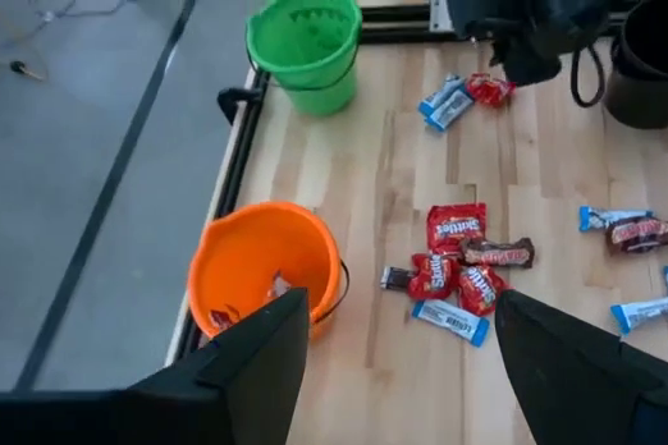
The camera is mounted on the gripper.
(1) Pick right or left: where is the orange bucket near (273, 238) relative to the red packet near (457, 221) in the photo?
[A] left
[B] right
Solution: A
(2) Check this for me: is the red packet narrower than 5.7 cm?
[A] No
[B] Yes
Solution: A
